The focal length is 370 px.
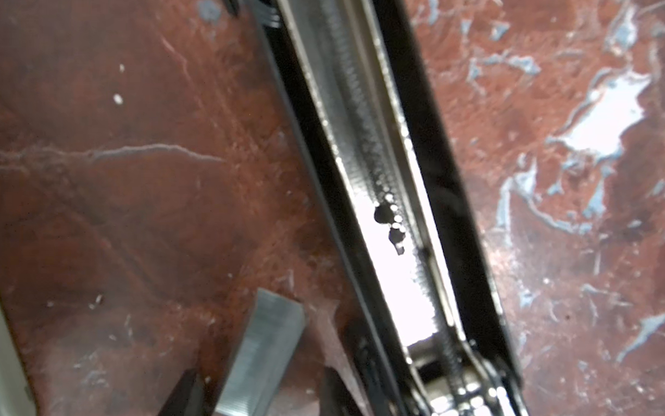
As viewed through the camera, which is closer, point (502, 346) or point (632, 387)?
point (502, 346)

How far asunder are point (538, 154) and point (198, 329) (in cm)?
9.3

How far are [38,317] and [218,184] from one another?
56 mm

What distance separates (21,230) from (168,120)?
44mm

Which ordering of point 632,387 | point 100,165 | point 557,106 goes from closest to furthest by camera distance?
point 100,165, point 557,106, point 632,387

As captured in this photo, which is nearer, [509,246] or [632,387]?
[509,246]

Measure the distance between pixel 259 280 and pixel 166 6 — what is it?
6.3 centimetres

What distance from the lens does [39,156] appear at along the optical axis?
0.071m

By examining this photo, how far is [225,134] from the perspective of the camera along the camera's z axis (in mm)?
80

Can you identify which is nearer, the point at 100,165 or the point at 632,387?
the point at 100,165

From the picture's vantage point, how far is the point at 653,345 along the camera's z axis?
12.1 cm

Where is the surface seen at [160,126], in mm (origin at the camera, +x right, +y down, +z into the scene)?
(-39, -17, 76)

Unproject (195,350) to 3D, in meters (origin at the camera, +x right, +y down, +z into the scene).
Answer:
(-0.036, 0.034, 0.092)

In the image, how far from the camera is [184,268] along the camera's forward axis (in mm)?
86

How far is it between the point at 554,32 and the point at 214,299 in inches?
3.85

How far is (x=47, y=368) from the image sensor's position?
0.278 feet

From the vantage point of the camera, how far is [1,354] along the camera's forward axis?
77mm

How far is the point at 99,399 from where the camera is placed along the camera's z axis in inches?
3.55

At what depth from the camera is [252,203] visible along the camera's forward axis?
0.086m

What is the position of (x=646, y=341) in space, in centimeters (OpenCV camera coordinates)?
(8.2, 3.3, 12.1)

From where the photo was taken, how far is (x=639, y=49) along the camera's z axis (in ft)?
0.317

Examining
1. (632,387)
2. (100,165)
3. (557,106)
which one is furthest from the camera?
(632,387)

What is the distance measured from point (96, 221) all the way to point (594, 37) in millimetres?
121
